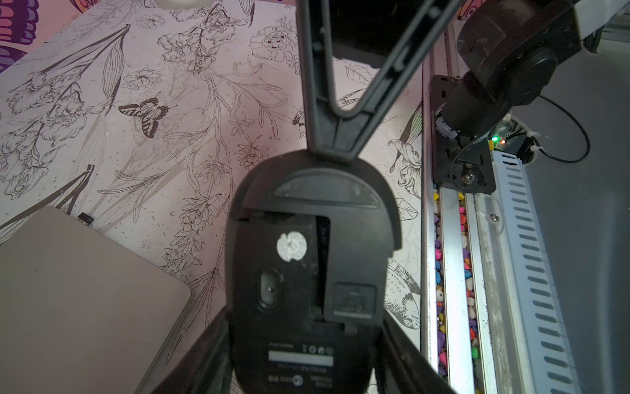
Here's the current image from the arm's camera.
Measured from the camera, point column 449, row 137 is 31.4 cm away.
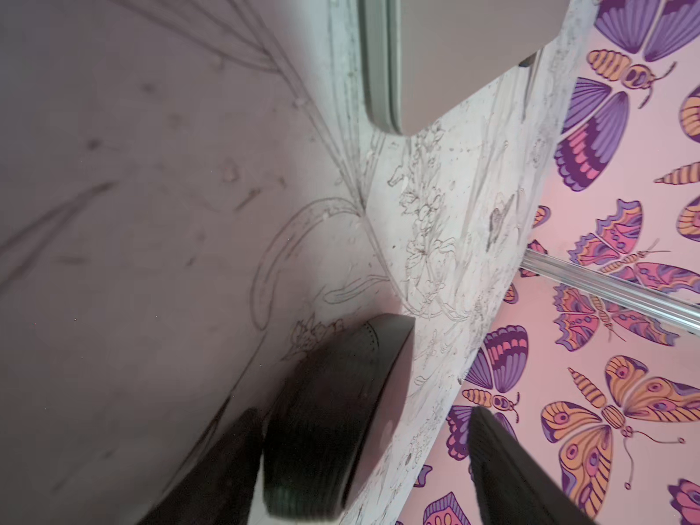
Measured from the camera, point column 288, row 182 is 7.8 cm away.
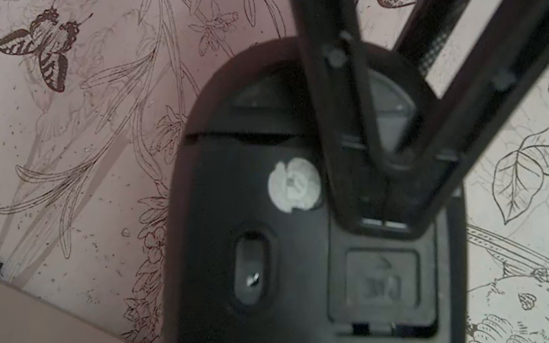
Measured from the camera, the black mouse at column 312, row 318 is 8.4 cm away.
